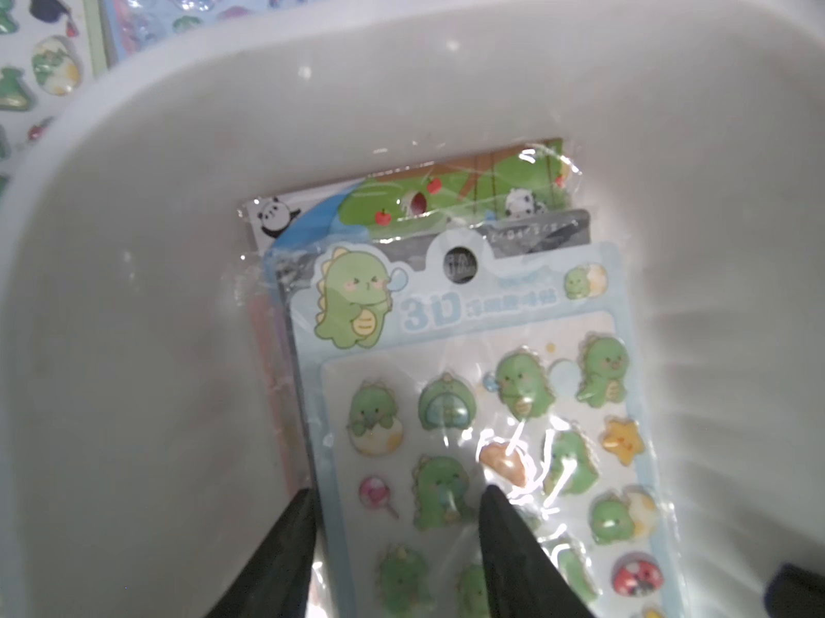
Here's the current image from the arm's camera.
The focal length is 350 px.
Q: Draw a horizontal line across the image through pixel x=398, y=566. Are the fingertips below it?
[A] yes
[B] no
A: B
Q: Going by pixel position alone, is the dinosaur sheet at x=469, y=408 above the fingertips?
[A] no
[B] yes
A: B
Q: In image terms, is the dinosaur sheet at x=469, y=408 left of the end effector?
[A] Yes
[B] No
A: B
